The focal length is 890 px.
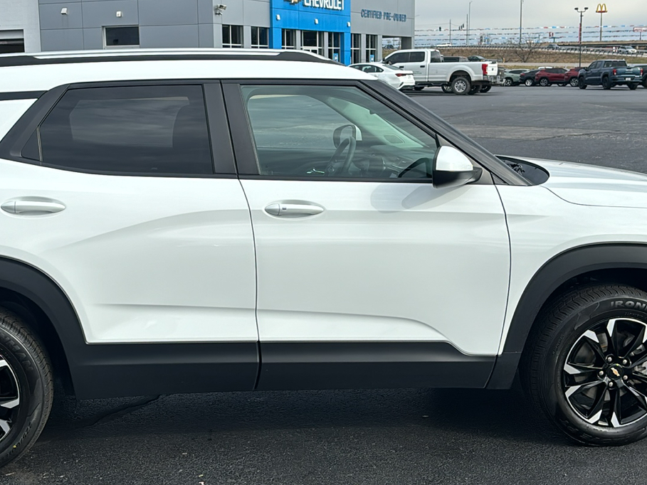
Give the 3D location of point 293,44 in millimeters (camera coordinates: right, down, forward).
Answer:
(-1897, -12533, 56063)

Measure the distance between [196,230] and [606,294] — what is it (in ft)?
5.92

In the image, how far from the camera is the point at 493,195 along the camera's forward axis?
151 inches

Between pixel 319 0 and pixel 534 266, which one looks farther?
pixel 319 0

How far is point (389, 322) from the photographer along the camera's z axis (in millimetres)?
3817

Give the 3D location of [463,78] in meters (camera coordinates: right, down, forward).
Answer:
(6.57, -7.71, 42.13)

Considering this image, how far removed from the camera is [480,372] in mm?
3940

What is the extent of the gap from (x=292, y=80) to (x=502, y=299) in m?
1.31

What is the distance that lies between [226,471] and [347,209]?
1.25 metres

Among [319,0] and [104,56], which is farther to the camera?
[319,0]

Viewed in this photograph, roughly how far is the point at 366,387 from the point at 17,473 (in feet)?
5.13

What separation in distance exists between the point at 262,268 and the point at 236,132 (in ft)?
1.98

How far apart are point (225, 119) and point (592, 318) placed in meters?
1.81

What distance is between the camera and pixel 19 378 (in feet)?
12.0

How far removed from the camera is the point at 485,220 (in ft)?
12.5

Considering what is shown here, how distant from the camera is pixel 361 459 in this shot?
13.0 ft

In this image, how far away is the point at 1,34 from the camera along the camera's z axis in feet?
168

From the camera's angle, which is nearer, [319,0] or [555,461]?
[555,461]

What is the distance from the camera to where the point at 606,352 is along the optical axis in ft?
13.2

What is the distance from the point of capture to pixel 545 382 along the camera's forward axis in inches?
157

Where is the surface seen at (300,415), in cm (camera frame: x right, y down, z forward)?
(-12, 87, 450)
